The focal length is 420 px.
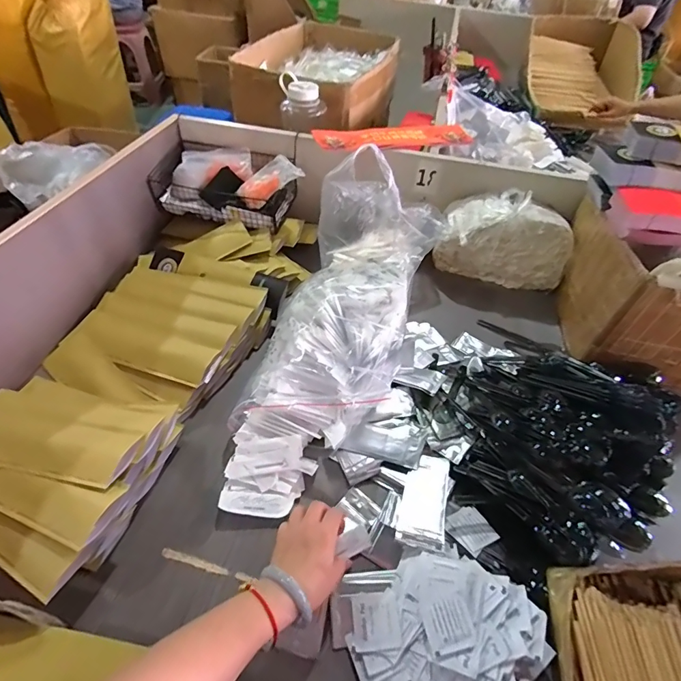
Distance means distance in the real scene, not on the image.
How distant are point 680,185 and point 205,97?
1.985 meters

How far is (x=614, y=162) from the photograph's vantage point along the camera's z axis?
64.2 cm

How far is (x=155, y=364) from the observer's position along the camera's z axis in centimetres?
65.5

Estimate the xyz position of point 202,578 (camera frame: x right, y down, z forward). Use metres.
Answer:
(-0.164, 0.283, 0.494)

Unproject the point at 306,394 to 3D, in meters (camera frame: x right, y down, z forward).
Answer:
(-0.050, 0.080, 0.610)

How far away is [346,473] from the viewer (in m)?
0.581

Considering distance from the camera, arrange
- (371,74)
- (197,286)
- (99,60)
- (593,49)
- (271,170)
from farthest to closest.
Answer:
(99,60), (593,49), (371,74), (271,170), (197,286)

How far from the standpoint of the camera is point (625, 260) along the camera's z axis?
638 millimetres

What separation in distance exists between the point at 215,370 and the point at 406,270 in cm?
35.0

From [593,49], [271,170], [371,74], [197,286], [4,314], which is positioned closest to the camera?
[4,314]

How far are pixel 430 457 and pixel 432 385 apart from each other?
10.9 cm

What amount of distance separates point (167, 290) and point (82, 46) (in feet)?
6.531

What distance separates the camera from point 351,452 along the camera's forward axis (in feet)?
1.962

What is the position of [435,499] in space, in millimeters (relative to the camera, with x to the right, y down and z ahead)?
(124, 207, 539)

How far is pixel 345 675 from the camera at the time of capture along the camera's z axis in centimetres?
43.9

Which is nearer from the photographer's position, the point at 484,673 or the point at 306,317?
the point at 484,673

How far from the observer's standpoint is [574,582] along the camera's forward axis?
471mm

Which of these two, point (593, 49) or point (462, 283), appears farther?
point (593, 49)

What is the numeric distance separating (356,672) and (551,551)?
0.877 feet

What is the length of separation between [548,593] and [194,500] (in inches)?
17.60

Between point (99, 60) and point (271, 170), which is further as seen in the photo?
point (99, 60)

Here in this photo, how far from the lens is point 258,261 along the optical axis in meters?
0.821

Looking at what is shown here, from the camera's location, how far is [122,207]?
0.782 meters
